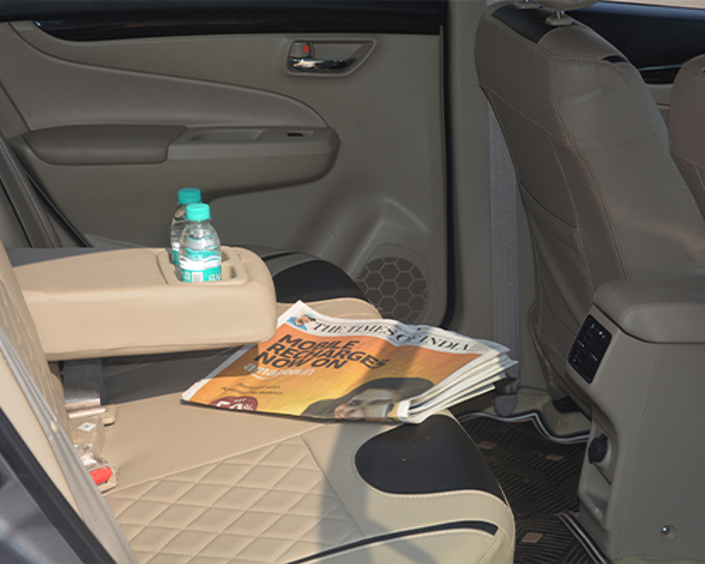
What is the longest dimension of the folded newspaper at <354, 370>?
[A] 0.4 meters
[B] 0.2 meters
A
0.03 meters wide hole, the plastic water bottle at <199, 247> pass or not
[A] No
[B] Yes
A
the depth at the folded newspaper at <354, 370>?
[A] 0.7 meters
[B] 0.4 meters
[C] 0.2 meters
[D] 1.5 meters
D
